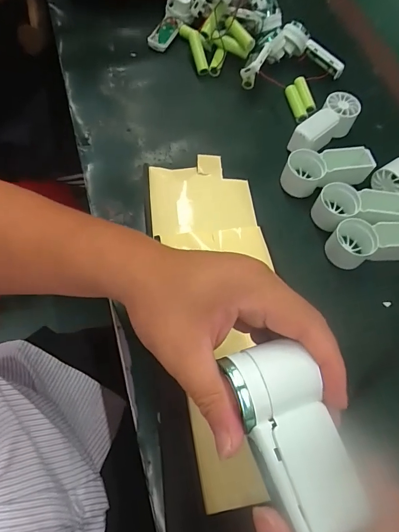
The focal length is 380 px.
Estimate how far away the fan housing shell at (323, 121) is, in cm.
43.0
